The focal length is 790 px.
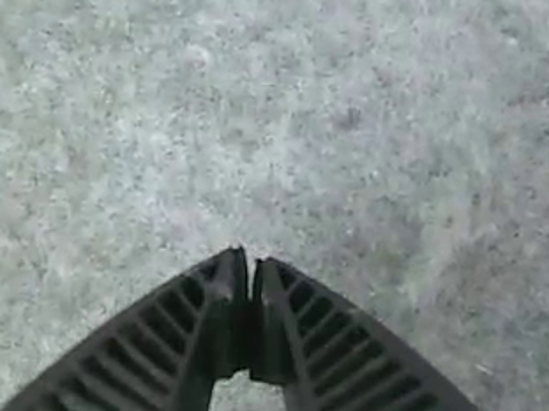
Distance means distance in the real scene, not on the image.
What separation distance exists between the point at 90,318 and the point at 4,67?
0.195 ft

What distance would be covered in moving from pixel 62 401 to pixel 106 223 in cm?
7.4

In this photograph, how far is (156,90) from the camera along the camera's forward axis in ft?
0.57

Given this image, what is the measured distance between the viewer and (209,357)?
0.12m

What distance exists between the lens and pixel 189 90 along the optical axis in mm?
172

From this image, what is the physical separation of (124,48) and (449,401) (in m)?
0.11

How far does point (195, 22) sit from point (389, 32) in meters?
0.04

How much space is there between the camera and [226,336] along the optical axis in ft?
0.40

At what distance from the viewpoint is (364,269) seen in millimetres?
160

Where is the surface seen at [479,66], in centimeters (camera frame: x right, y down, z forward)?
(4.4, -3.0, 16.7)

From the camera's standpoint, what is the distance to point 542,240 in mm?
158

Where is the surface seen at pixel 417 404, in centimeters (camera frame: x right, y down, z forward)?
(1.7, 2.4, 9.8)

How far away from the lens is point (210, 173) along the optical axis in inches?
6.60

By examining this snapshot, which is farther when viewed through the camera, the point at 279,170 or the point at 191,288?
the point at 279,170

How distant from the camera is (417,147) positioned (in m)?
0.16

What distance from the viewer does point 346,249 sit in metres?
0.16

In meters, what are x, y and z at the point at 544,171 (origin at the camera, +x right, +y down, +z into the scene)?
(0.055, -0.007, 0.160)

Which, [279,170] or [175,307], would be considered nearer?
[175,307]

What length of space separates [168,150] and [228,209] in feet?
0.06

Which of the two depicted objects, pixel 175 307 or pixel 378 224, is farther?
pixel 378 224
